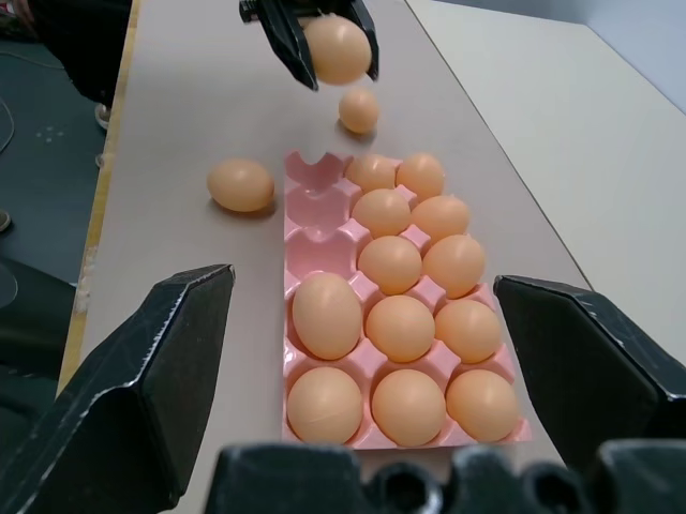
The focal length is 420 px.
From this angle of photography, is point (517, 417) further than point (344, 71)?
No

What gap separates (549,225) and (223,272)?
37.5 centimetres

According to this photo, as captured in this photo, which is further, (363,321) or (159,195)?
(159,195)

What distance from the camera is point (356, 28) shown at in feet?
1.01

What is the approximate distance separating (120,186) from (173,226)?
0.184 ft

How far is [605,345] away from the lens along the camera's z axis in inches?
2.59

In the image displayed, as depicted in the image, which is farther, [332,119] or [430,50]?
[430,50]

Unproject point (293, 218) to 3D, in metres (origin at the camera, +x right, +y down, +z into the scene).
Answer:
(-0.034, -0.024, 0.309)

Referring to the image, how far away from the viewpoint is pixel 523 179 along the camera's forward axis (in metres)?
0.43

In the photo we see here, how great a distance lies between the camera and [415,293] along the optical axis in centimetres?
26.9

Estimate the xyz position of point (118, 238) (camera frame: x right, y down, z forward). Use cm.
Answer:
(-15.0, -1.0, 28.7)

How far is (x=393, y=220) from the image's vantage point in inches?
11.57

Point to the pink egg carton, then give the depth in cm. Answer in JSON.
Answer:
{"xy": [318, 252], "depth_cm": 29.1}

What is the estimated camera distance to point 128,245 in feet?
0.94

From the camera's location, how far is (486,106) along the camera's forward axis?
20.32 inches

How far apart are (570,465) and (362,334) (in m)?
0.17

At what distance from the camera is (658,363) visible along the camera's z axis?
61 millimetres
